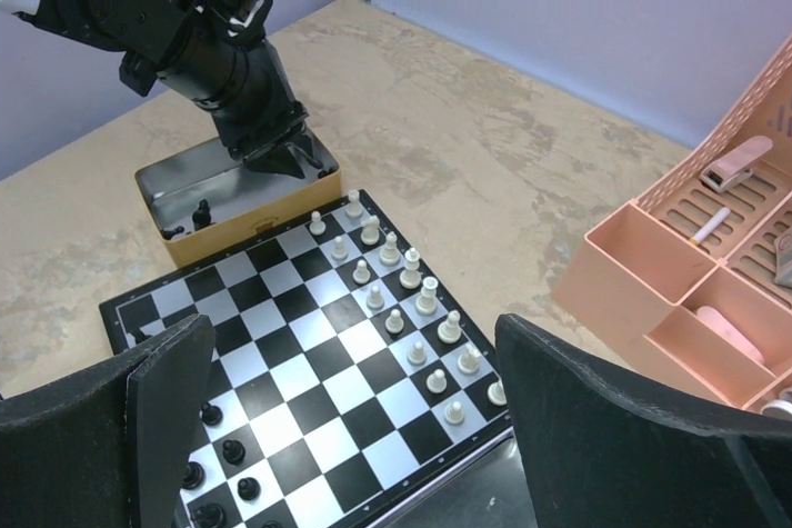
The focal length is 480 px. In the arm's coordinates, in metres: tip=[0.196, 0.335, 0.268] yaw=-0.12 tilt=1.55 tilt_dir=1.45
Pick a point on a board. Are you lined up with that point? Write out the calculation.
Board: pixel (323, 399)
Where the gripper would land if lowered vertically: (364, 502)
Error right in the image ≈ -0.031 m
Error up in the image ≈ 0.076 m
Image right, in the arm's axes = (cos(yaw), sin(yaw)) = (cos(-0.12), sin(-0.12)) = (0.993, -0.120)
Image up, in the arm's axes = (-sin(yaw), cos(yaw)) = (0.120, 0.993)
Move = error right × image right + error up × image up = -0.031 × (0.993, -0.120) + 0.076 × (0.120, 0.993) = (-0.022, 0.079) m
New position = tip + move = (0.196, 0.335) + (-0.022, 0.079) = (0.174, 0.414) m
Distance to move = √((-0.022)² + 0.079²) = 0.082 m
Lined up (within 0.02 m)? 0.082 ≥ 0.02, so no
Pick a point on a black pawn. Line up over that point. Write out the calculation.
Black pawn: pixel (249, 486)
Where the gripper would land if lowered vertically: (364, 502)
Error right in the image ≈ -0.080 m
Error up in the image ≈ 0.007 m
Image right, in the arm's axes = (cos(yaw), sin(yaw)) = (cos(-0.12), sin(-0.12)) = (0.993, -0.120)
Image up, in the arm's axes = (-sin(yaw), cos(yaw)) = (0.120, 0.993)
Move = error right × image right + error up × image up = -0.080 × (0.993, -0.120) + 0.007 × (0.120, 0.993) = (-0.079, 0.017) m
New position = tip + move = (0.196, 0.335) + (-0.079, 0.017) = (0.117, 0.352) m
Distance to move = √((-0.079)² + 0.017²) = 0.081 m
Lined up before the move (within 0.02 m)? 0.081 ≥ 0.02, so no
